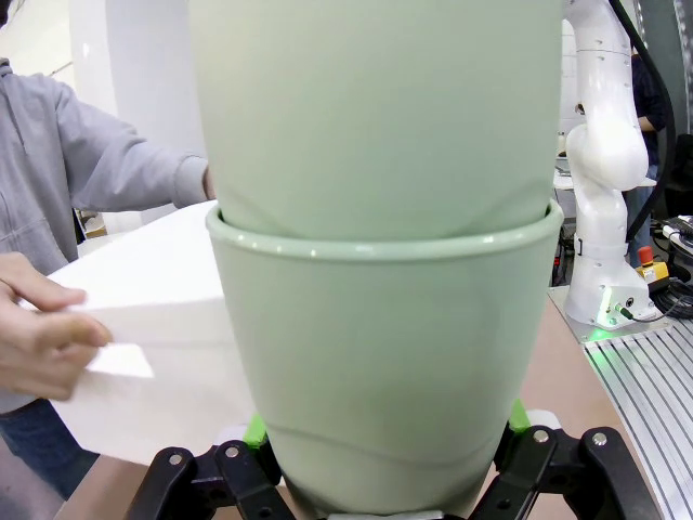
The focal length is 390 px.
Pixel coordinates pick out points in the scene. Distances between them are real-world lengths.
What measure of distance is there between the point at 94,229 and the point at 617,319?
99.62 inches

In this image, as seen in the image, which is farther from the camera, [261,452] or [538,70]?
[261,452]

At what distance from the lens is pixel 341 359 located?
0.070m

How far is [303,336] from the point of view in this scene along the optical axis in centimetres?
7.0

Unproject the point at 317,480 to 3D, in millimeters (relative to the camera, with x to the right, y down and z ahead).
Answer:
(-9, 51, 91)

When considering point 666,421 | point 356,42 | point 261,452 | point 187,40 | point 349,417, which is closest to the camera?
point 356,42

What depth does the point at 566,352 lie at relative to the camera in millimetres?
461

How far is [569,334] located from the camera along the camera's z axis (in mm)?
498

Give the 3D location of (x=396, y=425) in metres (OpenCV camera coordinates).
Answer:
(0.009, 0.030, 0.077)

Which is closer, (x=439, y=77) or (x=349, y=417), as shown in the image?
(x=439, y=77)

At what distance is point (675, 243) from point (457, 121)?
44.47 inches

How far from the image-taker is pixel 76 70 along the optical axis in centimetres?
143.2

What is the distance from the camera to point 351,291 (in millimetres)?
63

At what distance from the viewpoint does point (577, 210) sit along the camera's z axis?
69.0cm

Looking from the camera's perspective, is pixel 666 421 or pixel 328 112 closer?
pixel 328 112

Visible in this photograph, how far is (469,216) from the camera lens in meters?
0.060

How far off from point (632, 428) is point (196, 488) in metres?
0.619

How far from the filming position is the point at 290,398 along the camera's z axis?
80 millimetres

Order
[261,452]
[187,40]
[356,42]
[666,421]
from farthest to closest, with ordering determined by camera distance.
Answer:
[187,40]
[666,421]
[261,452]
[356,42]

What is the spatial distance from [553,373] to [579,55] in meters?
0.546

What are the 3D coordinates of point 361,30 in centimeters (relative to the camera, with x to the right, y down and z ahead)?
(0.1, -3.5, 4.7)

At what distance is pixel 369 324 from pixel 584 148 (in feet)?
2.335

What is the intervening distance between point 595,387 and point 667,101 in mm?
510
